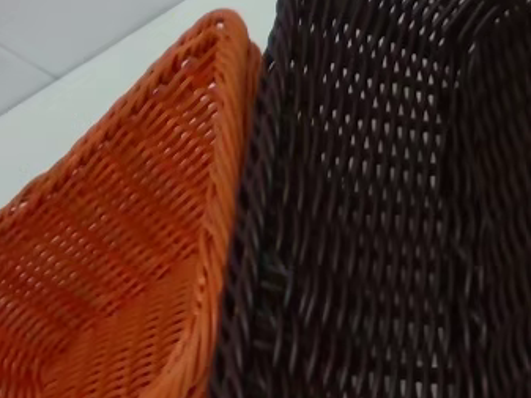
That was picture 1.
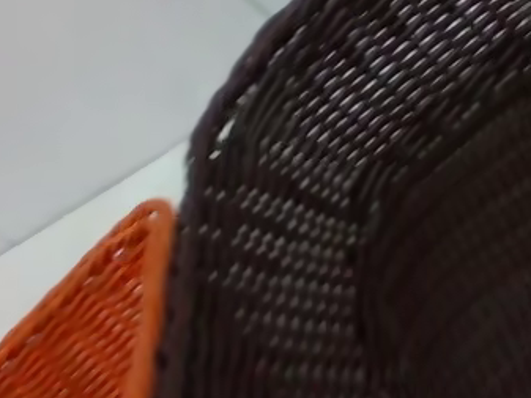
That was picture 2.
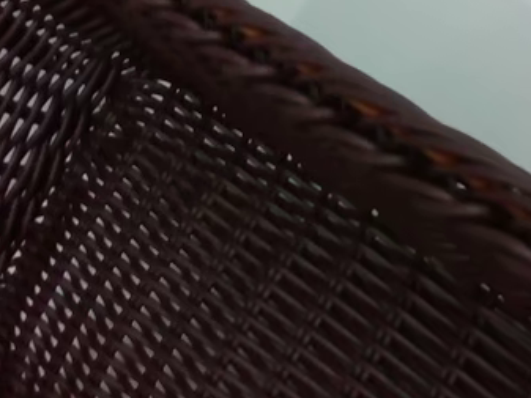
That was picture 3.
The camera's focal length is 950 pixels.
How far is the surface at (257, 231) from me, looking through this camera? about 0.350 m
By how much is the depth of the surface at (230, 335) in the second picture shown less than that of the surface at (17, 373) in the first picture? 0.225 m
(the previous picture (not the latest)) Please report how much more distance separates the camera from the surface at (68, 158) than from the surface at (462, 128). about 0.349 m
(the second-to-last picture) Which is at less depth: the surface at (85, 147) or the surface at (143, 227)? the surface at (143, 227)
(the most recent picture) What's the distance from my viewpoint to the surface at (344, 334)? about 0.320 m
